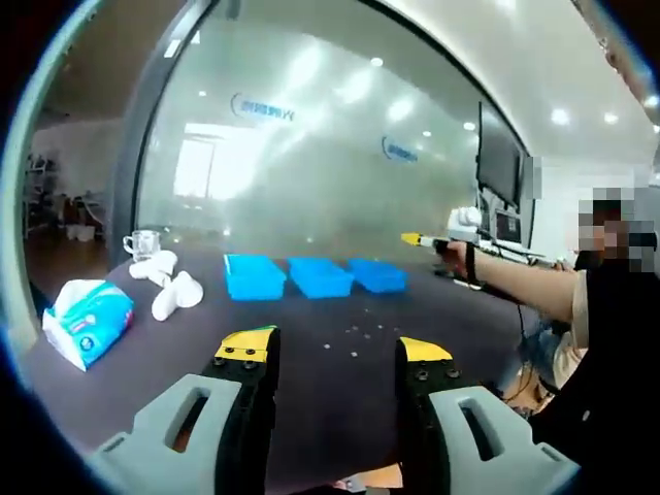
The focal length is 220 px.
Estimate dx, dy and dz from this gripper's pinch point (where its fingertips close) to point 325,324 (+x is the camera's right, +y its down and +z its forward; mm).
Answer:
(-17, 99, 246)

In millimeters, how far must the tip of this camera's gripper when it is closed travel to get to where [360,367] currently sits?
182

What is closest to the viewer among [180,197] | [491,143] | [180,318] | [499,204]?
[180,318]

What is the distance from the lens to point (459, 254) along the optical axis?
0.415 meters

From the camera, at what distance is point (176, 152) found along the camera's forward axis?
0.545m

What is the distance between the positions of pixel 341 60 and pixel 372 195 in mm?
641

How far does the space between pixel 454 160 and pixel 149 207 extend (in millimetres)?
1542

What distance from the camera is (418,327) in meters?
0.390

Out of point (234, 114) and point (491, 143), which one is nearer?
point (234, 114)

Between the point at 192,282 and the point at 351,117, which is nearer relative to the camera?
the point at 192,282

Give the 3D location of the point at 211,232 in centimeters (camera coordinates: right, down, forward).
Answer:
(-41.9, -2.6, 65.6)

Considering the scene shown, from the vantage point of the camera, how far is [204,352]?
21.9 cm

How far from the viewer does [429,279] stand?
78.4 cm

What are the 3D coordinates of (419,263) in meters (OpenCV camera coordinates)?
(0.448, 0.125, 1.119)

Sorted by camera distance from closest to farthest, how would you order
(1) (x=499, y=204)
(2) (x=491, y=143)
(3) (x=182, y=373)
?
(3) (x=182, y=373) < (2) (x=491, y=143) < (1) (x=499, y=204)

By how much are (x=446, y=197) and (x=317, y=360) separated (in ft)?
3.886

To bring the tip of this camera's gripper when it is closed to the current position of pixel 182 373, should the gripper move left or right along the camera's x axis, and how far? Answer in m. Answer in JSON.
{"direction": "left", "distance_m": 0.171}

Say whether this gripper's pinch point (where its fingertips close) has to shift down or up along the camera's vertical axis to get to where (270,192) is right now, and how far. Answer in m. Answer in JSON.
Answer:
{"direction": "up", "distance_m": 0.216}

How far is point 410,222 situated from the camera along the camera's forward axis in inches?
41.12

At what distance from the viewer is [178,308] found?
0.297m

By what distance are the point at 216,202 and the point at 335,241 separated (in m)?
0.477

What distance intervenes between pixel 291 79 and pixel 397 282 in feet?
2.637

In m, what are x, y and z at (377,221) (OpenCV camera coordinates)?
(0.184, -0.084, 0.950)

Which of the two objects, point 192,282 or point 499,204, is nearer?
point 192,282

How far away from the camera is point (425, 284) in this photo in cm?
72.4

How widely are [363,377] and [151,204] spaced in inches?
30.66

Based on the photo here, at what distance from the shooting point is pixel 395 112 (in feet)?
2.927
